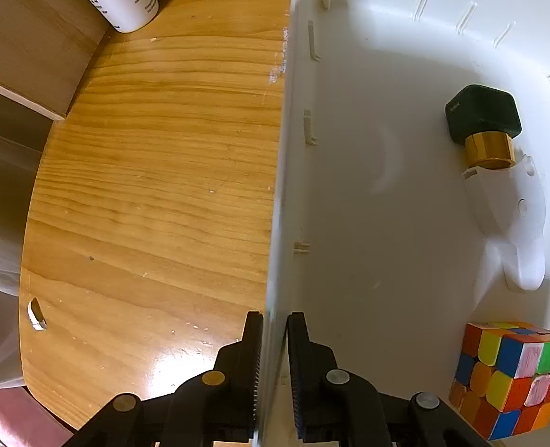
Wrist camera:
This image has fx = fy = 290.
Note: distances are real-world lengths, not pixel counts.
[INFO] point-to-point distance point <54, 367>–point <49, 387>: 4 centimetres
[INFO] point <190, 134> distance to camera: 21 centimetres
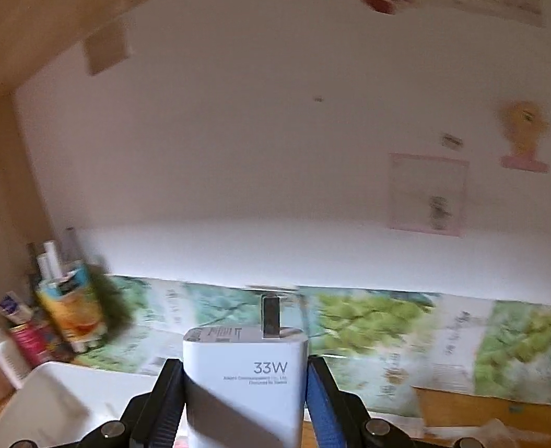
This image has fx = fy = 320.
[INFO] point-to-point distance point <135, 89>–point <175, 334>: 37 centimetres
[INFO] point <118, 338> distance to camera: 48 centimetres
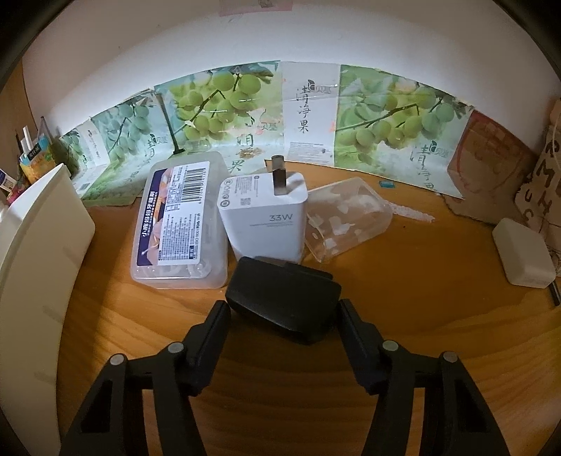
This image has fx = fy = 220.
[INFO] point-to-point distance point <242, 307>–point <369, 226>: 12 centimetres
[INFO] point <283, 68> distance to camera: 17 centimetres
